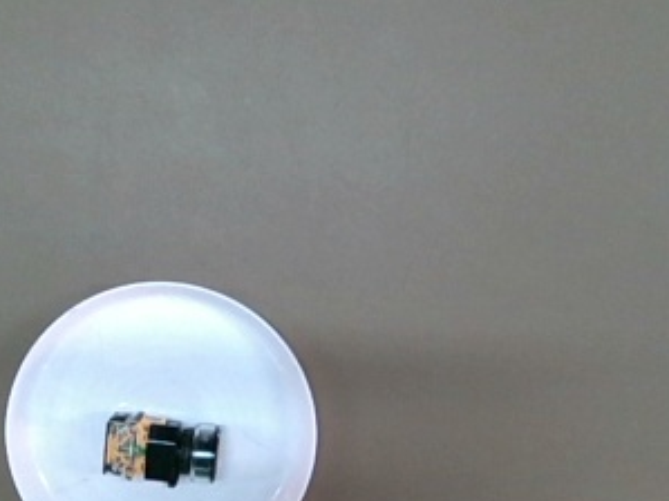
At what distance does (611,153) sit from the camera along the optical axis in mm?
542

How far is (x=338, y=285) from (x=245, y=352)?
6.9cm

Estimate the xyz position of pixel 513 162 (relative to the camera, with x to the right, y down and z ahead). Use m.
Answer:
(0.105, -0.051, 0.535)

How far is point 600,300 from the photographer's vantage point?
544 mm

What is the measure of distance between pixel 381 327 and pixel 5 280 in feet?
0.75

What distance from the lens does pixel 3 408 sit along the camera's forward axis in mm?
505

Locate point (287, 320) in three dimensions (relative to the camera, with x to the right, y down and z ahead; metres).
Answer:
(-0.029, 0.043, 0.523)

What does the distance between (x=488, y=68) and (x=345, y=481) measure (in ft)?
0.86

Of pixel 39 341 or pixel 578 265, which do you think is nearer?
pixel 39 341

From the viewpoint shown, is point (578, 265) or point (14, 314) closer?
point (14, 314)

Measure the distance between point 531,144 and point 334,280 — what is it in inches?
5.55

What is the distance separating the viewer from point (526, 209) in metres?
0.54

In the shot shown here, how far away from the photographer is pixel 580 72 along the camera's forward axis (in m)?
0.54

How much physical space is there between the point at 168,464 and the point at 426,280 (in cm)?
18.8

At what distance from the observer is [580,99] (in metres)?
0.54

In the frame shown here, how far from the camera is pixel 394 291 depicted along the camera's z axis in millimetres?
529

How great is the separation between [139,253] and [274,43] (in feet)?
0.48

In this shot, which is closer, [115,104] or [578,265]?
[115,104]

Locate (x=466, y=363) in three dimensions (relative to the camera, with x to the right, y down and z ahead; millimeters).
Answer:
(80, 70, 536)

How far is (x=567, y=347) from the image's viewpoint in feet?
1.78

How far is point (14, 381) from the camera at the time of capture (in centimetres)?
50.6
